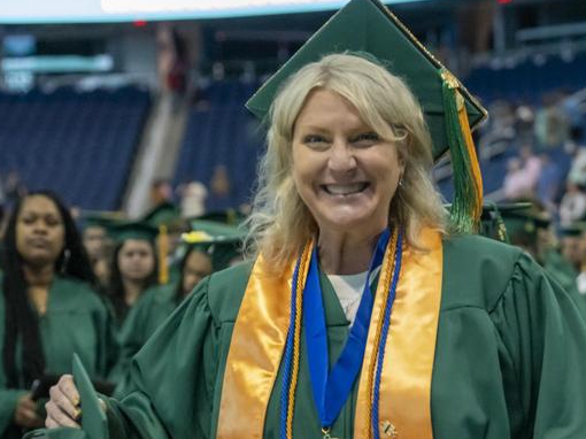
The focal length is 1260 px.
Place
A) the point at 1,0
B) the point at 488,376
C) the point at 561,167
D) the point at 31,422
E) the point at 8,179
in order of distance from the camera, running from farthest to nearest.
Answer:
the point at 1,0 > the point at 8,179 > the point at 561,167 > the point at 31,422 > the point at 488,376

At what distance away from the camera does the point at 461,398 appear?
2122 millimetres

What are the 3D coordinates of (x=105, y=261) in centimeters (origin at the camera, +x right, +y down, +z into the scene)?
(-114, 25, 755)

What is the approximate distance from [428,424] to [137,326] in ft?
12.6

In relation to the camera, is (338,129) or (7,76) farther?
(7,76)

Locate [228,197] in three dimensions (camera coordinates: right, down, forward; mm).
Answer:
(-968, -334, 18738)

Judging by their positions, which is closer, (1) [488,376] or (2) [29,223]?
(1) [488,376]

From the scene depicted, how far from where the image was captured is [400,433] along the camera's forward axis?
2131 millimetres

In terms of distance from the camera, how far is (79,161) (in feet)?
68.2

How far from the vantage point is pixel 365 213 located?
2217 millimetres

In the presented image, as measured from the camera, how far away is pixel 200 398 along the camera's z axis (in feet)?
7.81

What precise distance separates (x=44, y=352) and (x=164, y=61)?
19.9 meters

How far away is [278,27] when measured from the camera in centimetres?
2406

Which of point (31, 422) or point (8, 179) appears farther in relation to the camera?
point (8, 179)

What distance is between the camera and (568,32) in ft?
73.1

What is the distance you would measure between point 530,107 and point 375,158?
16.3 metres

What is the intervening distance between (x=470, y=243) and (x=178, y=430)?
642 millimetres

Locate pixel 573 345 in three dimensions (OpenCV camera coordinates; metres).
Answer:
(0.48, 0.21, 2.16)

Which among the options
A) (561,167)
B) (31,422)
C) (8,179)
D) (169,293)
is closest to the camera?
(31,422)

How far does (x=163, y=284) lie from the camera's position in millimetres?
6267

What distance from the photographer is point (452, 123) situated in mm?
2463

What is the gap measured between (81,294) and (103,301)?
4.6 inches

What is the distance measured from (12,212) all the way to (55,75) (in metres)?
20.9
